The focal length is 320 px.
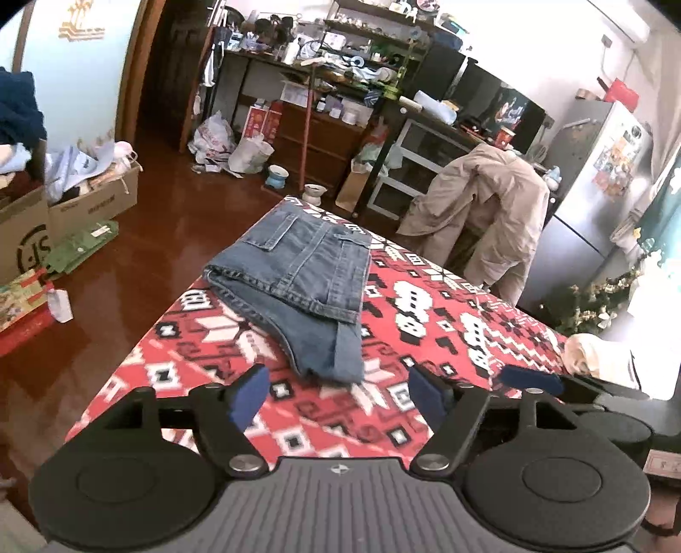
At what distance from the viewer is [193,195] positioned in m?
1.405

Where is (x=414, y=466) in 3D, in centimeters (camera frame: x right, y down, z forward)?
(1.5, 3.5, 5.7)

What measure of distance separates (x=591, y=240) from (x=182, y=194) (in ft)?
7.293

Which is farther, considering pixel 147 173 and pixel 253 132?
pixel 253 132

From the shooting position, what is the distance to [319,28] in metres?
1.468

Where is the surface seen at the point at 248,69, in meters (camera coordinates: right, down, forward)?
(-0.650, -1.599, 1.749)

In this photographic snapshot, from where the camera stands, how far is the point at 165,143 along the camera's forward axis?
69.30 inches

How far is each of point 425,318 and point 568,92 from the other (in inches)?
82.99

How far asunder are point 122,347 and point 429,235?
120.8 cm

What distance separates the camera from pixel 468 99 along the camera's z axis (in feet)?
5.076

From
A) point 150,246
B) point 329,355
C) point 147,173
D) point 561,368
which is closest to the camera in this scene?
point 329,355

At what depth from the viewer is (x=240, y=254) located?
373mm

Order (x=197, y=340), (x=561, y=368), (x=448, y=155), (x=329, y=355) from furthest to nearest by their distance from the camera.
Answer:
(x=448, y=155) → (x=561, y=368) → (x=329, y=355) → (x=197, y=340)

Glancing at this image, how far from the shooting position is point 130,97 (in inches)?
41.56

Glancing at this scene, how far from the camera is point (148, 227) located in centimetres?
112.9

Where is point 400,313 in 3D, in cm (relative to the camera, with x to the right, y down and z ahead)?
(8.9, 2.5, 46.3)

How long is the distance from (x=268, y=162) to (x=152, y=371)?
70.63 inches

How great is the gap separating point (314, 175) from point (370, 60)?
2.624 ft

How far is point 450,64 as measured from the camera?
1.220m

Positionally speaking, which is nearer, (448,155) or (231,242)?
(231,242)

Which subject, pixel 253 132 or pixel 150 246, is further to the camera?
pixel 253 132

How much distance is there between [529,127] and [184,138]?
219.8 cm

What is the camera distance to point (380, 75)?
144.8cm
